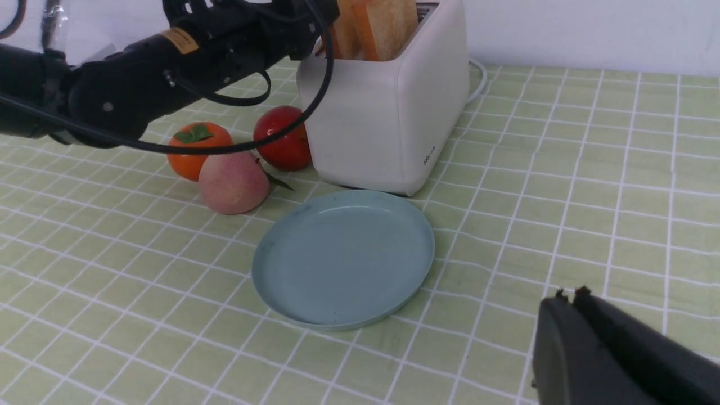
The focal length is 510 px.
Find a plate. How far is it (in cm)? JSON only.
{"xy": [346, 252], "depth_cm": 53.5}
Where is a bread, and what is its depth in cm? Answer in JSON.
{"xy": [386, 17], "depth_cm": 50.1}
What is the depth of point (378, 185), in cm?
56.4
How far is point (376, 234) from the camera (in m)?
0.547
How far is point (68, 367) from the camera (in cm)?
48.4
